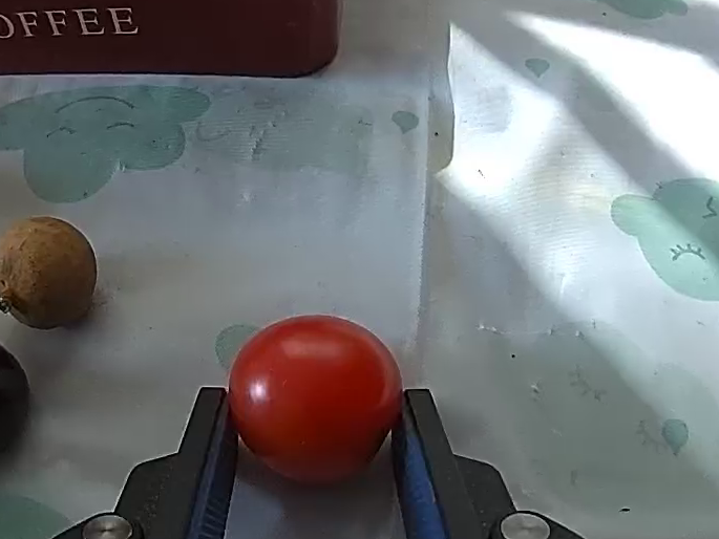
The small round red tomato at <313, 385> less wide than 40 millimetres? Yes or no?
yes
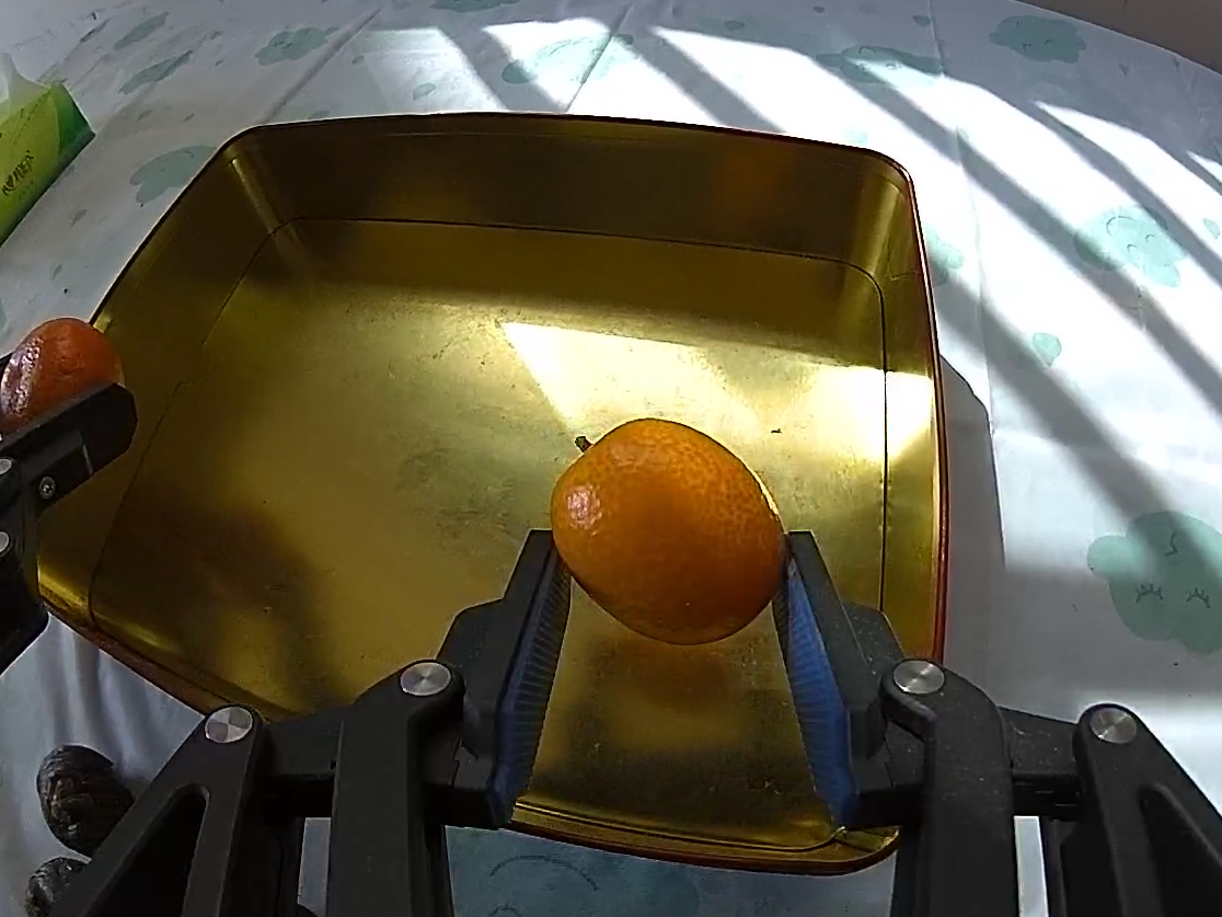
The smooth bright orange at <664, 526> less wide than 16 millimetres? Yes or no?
no
